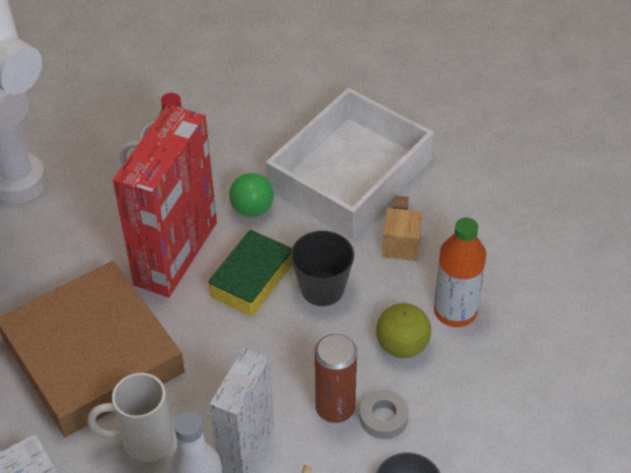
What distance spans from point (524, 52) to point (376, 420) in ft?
2.57

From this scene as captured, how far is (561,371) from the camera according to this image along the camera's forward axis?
1.63 m

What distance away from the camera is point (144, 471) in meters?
1.54

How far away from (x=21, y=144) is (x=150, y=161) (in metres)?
0.30

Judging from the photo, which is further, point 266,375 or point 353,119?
point 353,119

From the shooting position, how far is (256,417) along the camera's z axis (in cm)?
148.8

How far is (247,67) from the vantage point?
2031mm

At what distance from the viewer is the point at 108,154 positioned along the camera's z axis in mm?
1903

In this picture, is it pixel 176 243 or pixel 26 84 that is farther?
pixel 176 243

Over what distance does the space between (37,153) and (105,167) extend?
11.5cm

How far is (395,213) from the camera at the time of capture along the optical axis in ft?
5.74

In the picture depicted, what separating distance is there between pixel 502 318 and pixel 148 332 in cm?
49.0

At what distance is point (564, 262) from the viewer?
1755 millimetres

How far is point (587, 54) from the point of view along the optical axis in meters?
2.05

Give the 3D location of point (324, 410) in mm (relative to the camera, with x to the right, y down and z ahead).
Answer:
(12, 225, 1562)

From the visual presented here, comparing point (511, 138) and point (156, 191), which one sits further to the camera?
point (511, 138)

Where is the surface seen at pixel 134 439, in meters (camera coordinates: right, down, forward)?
(-0.225, 0.252, 1.506)

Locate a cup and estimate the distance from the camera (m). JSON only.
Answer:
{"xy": [322, 263], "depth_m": 1.731}
